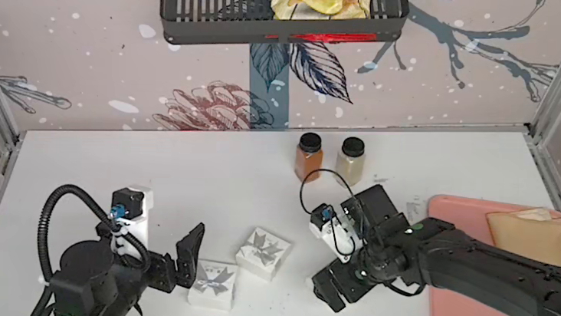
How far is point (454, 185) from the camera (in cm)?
114.8
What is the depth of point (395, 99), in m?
1.218
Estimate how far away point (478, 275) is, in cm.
58.5
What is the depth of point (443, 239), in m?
0.677
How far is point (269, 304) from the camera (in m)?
0.968
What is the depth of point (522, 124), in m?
1.275
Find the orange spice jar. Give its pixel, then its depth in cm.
(309, 152), 108.1 cm
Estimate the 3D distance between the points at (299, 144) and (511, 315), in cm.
58.6
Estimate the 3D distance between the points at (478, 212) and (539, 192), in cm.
16.0
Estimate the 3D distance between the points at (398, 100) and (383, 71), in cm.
8.9
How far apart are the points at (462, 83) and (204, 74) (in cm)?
55.1
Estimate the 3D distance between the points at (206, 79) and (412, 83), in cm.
44.1
